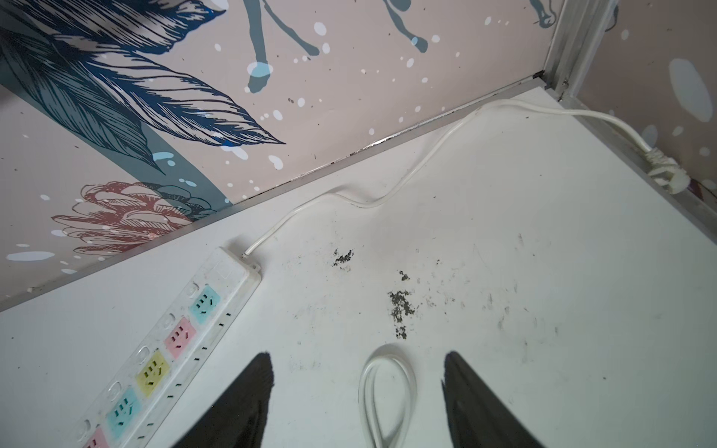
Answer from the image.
Q: Estimate the camera's range to point (198, 61).
A: 294 mm
Q: Looking at this photo, what's the depth of point (345, 404)?
A: 246 mm
Q: Say whether point (192, 56) is located less than 100 mm from the camera that shot this.
A: no
Q: is point (243, 100) more distant from the lens than point (610, 196)
A: yes
Q: For this image, is point (479, 55) less than 100 mm away from the camera?
A: no
Q: Estimate depth: point (540, 402).
A: 206 mm
Q: Please compute the straight-line distance between point (540, 402) and point (243, 100).
A: 439 mm
